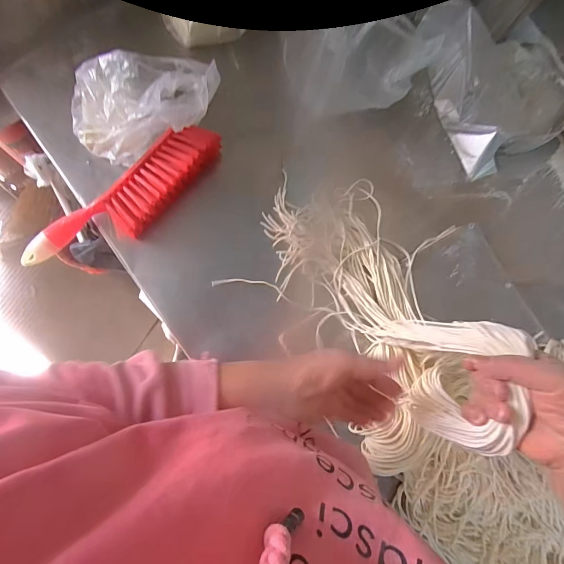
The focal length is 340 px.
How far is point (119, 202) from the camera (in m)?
0.44
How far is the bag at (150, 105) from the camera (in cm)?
45.5
